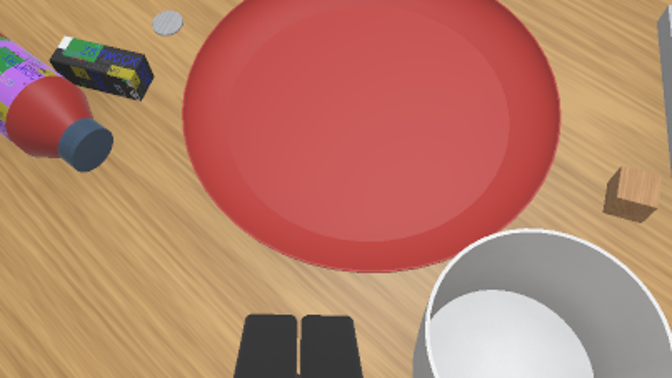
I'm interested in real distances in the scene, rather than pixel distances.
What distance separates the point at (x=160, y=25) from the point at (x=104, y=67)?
Approx. 64 mm
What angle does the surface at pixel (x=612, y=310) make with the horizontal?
Approx. 88 deg
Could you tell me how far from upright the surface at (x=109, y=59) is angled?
Approx. 90 deg
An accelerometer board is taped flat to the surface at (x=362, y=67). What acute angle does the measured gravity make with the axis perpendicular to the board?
Approx. 0 deg
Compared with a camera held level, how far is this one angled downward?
Approx. 64 deg
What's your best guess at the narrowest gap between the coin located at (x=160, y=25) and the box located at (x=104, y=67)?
Approx. 35 mm
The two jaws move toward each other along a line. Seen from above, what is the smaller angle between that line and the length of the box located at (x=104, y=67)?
Approx. 18 deg
